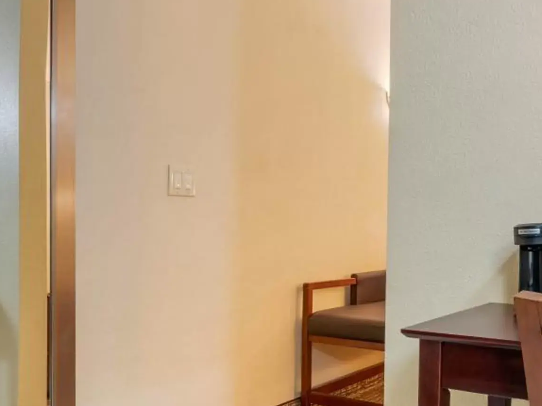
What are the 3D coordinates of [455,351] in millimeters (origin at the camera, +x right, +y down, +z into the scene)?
(367, 296, 1035)

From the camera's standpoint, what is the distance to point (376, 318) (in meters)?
2.77

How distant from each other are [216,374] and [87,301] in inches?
28.1

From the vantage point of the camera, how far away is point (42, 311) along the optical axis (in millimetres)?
2182

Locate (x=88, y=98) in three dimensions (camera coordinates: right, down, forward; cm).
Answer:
(-61, -37, 229)

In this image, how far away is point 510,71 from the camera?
1488 millimetres

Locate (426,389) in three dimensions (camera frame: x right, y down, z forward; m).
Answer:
(0.31, 0.38, 1.06)

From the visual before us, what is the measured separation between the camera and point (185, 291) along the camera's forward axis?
8.49 ft

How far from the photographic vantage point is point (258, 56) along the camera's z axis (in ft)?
9.56

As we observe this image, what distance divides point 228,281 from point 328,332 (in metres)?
0.60

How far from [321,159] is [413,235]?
66.1 inches

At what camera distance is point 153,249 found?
2481 mm

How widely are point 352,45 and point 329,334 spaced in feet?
5.87

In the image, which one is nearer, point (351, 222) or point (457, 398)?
point (457, 398)

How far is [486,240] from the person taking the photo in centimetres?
149

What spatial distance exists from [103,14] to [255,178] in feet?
3.14

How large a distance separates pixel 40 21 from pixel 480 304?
1.75 m

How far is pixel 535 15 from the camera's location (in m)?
1.44

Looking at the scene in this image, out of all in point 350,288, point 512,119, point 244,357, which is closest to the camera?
point 512,119

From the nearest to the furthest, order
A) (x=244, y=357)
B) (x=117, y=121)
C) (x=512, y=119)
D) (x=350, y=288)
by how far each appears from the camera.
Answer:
(x=512, y=119) < (x=117, y=121) < (x=244, y=357) < (x=350, y=288)

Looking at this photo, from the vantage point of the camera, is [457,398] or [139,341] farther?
[139,341]

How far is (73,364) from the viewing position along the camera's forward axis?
2211 millimetres

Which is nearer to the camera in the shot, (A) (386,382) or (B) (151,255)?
(A) (386,382)
